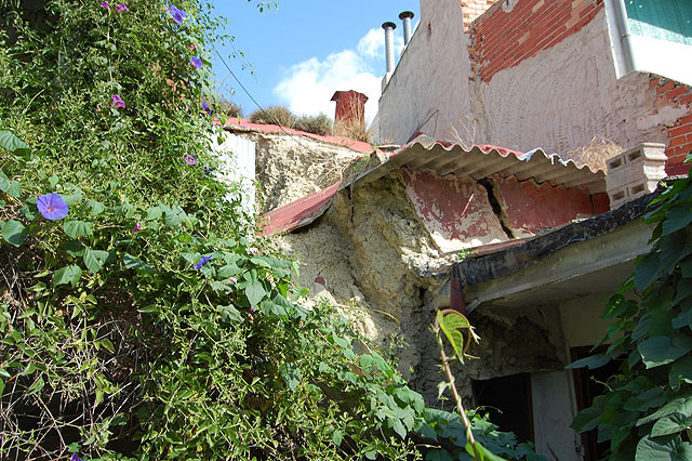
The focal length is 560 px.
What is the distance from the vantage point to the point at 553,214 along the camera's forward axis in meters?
5.01

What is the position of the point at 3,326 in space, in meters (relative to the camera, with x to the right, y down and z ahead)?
(-1.12, 0.31, 1.83)

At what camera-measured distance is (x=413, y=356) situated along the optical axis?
4.20m

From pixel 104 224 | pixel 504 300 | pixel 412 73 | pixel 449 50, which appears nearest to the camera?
pixel 104 224

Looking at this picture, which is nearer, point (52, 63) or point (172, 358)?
point (172, 358)

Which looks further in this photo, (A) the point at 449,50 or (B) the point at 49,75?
(A) the point at 449,50

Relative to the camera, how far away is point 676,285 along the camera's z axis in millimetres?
2229

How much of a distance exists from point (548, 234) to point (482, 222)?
4.32ft

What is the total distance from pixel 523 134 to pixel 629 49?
1.70 meters

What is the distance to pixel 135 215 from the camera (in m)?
2.09

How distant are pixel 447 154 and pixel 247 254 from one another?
2340mm

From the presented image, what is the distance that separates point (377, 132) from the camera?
1254 centimetres

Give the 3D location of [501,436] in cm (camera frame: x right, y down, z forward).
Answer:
(77, 103, 279)

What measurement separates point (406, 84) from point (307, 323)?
9.90 metres

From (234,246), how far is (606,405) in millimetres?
1683

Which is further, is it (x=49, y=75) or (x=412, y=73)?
(x=412, y=73)

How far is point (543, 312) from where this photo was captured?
462cm

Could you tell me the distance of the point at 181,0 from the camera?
2.97m

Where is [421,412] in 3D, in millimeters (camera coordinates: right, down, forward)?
(345, 836, 2574)

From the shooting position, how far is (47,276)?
6.89ft

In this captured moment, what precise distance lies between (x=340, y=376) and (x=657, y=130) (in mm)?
4259

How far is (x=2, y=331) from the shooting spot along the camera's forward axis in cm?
188

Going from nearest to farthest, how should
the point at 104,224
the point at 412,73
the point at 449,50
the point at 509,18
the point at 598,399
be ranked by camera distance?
the point at 104,224, the point at 598,399, the point at 509,18, the point at 449,50, the point at 412,73
